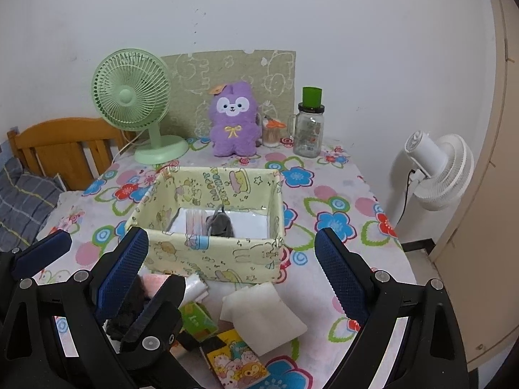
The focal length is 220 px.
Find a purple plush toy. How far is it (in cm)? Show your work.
Location: (235, 131)
Edges: (211, 120), (255, 118)
Size in the image = sqrt((255 - 211)^2 + (120 - 118)^2) = 44 px
Real size: about 12.2 cm
Distance from the camera = focal length * real size / size in the image = 220 * 12.2 / 44 = 61.0 cm
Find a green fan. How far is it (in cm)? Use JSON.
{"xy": [130, 84], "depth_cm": 44.4}
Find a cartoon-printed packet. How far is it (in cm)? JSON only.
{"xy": [223, 354], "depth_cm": 17.4}
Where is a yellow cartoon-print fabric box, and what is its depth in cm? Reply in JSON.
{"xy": [217, 258], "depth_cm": 24.6}
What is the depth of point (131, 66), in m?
0.428
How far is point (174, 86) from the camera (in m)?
0.663
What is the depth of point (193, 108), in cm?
69.4
